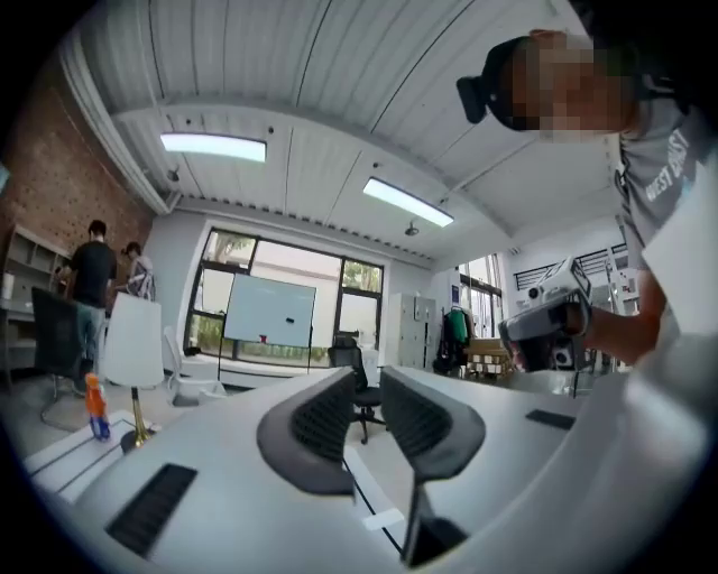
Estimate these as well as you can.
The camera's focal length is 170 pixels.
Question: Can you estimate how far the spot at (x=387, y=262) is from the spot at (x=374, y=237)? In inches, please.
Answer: 24.9

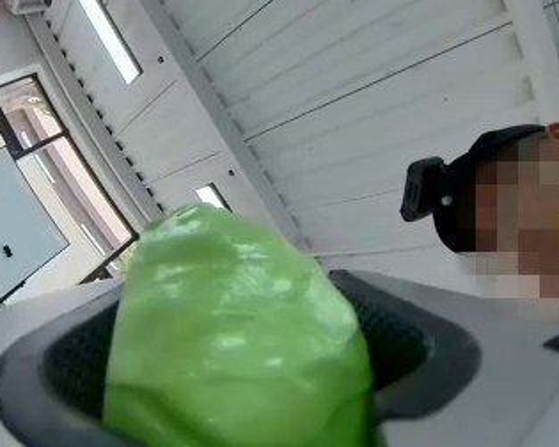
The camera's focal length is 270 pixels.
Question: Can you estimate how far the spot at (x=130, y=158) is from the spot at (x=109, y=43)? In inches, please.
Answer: 64.6

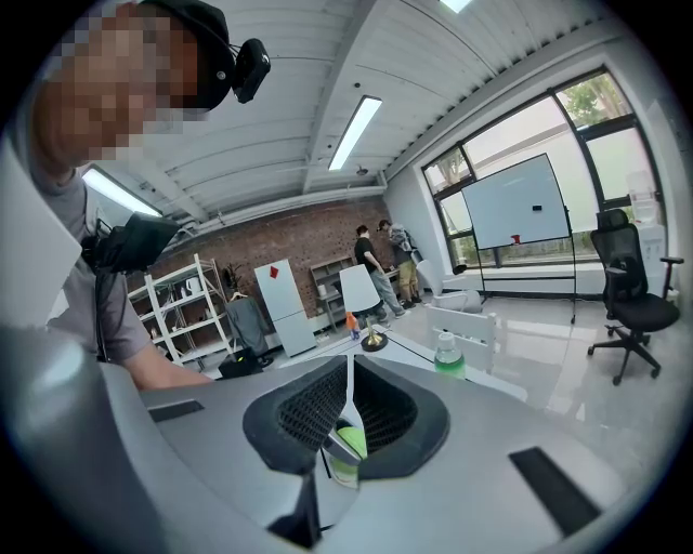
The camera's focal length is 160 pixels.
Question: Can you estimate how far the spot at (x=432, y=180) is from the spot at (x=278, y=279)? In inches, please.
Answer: 130.6

